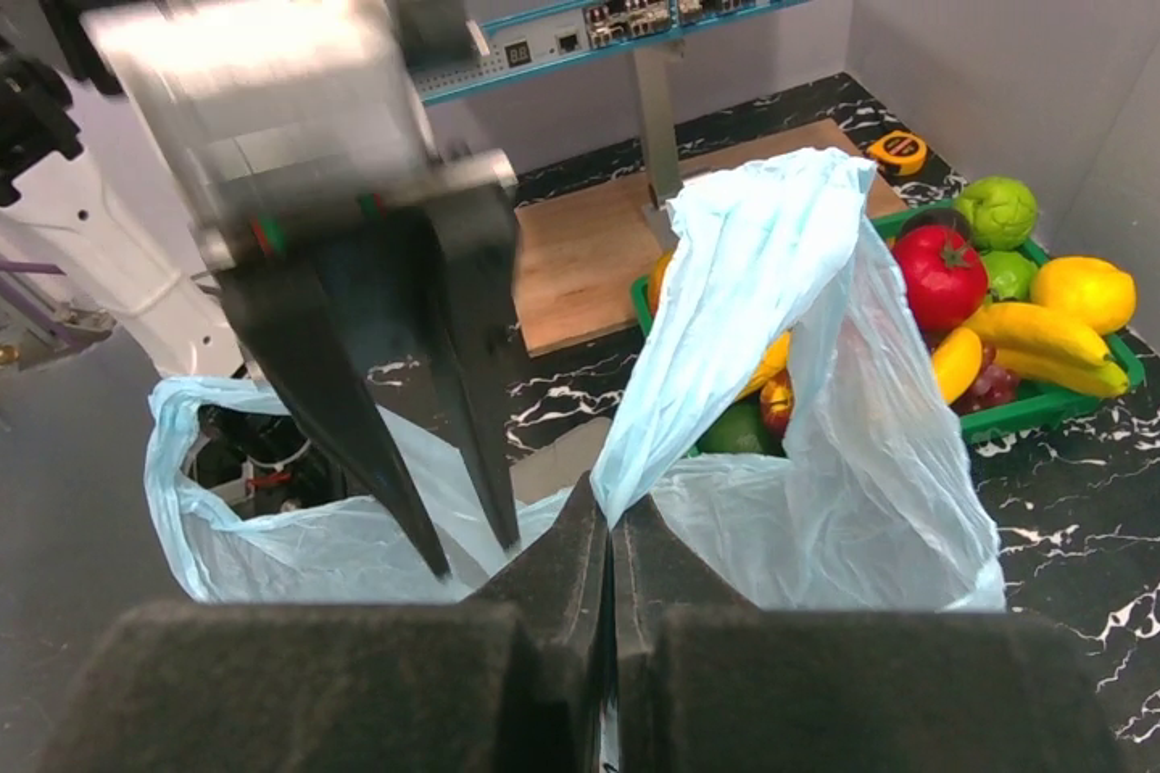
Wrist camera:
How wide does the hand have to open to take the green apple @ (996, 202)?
~2.3 inches
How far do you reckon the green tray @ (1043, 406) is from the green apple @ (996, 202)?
~7.6 inches
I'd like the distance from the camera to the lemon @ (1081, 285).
~21.2 inches
